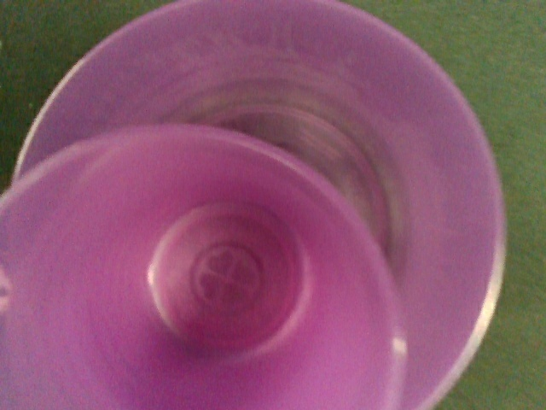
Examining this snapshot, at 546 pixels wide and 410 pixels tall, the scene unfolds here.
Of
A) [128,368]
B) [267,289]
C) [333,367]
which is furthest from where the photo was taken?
[267,289]

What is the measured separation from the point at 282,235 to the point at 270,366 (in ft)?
0.132

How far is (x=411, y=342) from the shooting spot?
0.143 meters

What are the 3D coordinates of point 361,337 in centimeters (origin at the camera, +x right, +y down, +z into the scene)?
(1.8, 2.7, 10.6)

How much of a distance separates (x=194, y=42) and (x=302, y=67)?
0.107ft

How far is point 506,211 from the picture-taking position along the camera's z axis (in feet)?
0.566

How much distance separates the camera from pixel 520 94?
0.561 feet

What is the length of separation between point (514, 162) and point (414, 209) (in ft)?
0.135

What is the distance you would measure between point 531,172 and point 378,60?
0.073m

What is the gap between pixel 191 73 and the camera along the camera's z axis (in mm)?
153

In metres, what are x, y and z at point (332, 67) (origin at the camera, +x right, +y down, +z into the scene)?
(0.017, -0.039, 0.148)

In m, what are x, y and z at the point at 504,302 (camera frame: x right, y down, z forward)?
(0.076, 0.032, 0.173)

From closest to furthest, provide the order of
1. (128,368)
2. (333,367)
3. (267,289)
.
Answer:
(333,367), (128,368), (267,289)

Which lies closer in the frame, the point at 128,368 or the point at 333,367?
the point at 333,367

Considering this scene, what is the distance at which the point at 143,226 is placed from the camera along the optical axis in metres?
0.150

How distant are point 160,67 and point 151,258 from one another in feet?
0.196

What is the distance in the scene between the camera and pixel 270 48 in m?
0.146

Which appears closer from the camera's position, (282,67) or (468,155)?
(468,155)

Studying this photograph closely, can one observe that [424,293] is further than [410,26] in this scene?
No

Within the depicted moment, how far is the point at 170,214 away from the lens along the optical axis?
0.159 metres

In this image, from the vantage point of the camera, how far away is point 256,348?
6.61 inches

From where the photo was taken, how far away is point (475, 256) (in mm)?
131

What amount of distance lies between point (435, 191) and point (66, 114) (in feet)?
0.328
